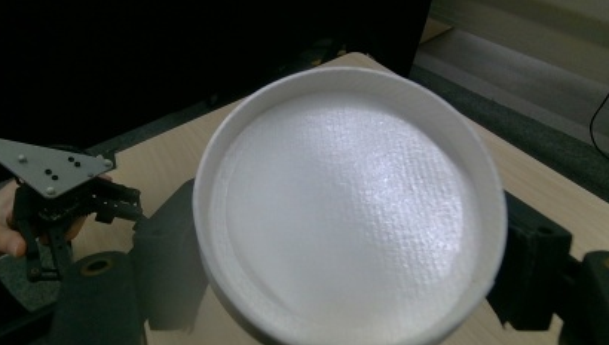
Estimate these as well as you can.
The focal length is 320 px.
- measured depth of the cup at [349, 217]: 2.9in
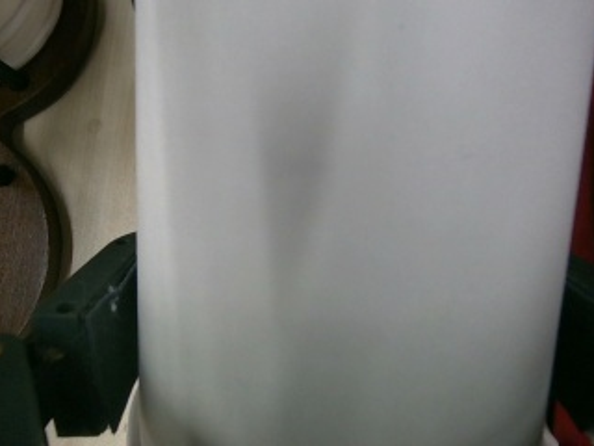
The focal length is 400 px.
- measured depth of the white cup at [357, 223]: 1.9in
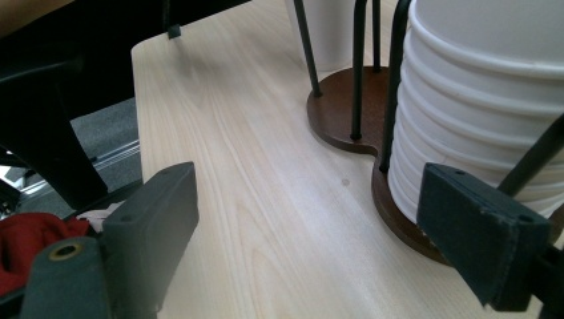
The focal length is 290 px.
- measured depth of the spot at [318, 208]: 8.2in
